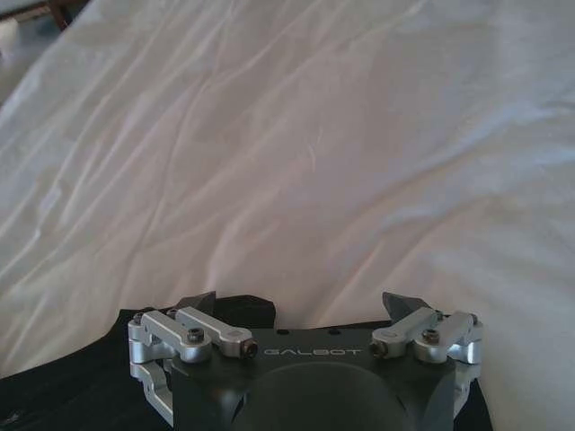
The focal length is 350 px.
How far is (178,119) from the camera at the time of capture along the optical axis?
466 millimetres

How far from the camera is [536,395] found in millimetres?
214

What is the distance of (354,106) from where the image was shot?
38.4 cm

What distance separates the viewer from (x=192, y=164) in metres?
0.409

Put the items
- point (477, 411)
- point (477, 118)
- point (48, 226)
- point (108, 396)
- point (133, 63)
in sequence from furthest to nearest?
point (133, 63) > point (48, 226) > point (477, 118) > point (108, 396) > point (477, 411)

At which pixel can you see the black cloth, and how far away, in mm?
[64, 387], 280 mm

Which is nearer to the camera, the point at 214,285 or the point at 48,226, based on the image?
the point at 214,285

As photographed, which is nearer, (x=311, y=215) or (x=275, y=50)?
(x=311, y=215)

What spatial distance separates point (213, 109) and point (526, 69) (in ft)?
1.155

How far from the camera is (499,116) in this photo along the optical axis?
1.092 feet

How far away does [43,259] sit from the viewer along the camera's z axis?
1.312ft

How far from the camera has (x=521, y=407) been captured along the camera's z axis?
0.700ft

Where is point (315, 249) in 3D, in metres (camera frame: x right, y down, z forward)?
(0.028, 0.027, 0.307)

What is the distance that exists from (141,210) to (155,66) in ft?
1.035

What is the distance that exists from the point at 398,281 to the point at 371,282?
0.81 inches

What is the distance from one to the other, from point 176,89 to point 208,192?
0.227 metres

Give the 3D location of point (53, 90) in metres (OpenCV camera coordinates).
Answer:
(-0.416, -0.233, 0.632)

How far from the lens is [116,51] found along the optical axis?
2.238 feet
